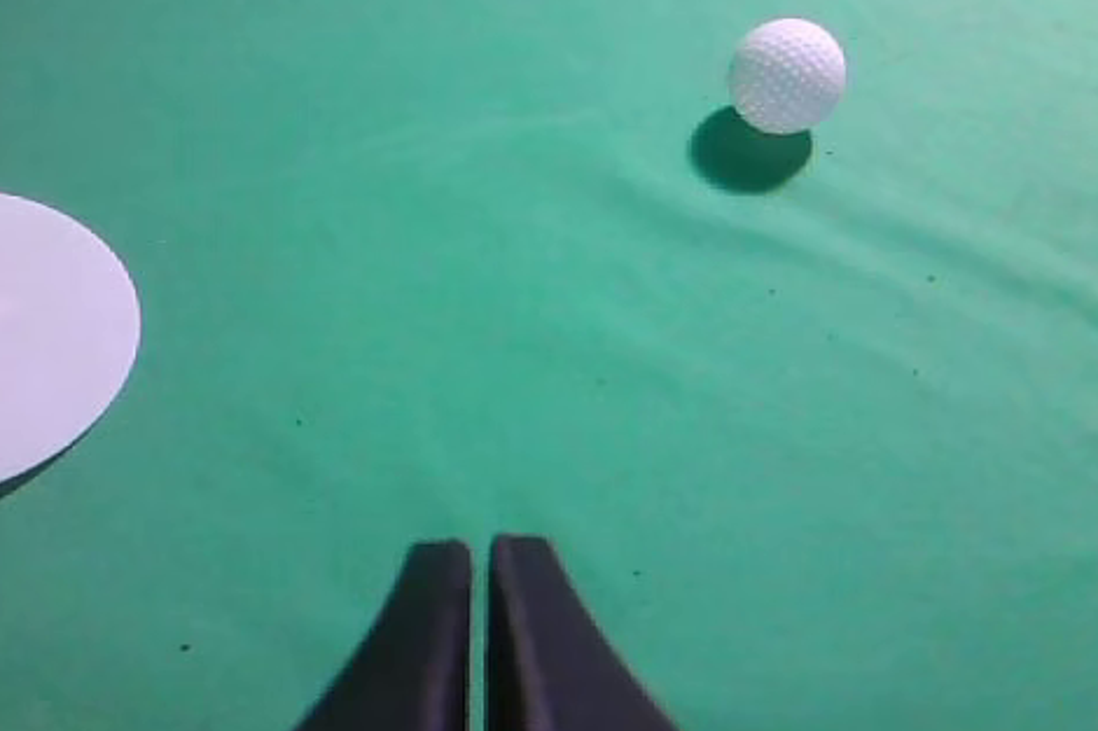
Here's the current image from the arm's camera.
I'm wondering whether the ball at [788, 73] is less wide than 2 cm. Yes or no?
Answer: no
